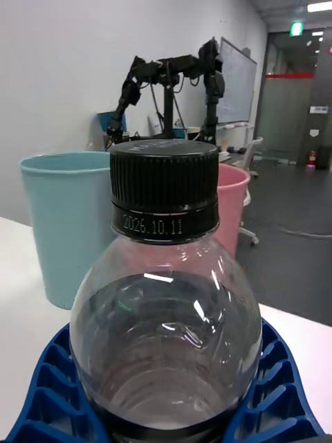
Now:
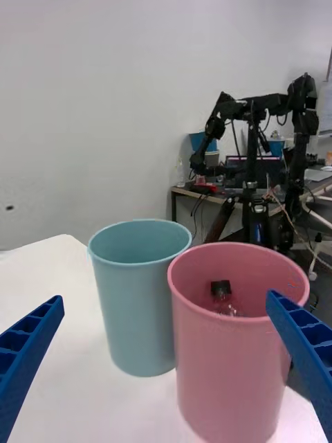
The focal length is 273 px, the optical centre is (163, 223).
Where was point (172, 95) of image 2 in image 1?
[78, 71]
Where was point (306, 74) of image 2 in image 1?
[213, 39]
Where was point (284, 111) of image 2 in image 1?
[197, 74]
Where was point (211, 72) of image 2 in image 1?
[117, 53]
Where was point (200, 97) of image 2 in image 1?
[107, 77]
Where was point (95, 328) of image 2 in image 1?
[21, 281]
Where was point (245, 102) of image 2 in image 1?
[161, 63]
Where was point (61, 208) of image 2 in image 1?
out of view
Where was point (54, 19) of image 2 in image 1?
out of view
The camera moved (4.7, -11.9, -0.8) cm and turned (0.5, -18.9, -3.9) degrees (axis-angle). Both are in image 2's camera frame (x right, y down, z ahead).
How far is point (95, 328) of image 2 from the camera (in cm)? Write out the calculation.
Match in image 1: (21, 281)
Lens distortion: small
Without the rotation = (21, 281) rotated by (-0.5, 18.9, 3.9) degrees = (118, 271)
Parallax in y = 271 - 328 = -57 px
Pixels from centre = 271 - 223 = 48 px
Depth = (focal length * move down - pixels from centre * move ahead) / parallax = (273 * (-11.9) - 48 * (-0.8)) / (-57) = (-3248.7 - (-38.4)) / (-57) = -3210.3 / (-57) = 56.3 cm
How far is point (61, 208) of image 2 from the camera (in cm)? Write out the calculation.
Match in image 1: out of view, so can't triangulate
Depth by eye ~ 151.2 cm
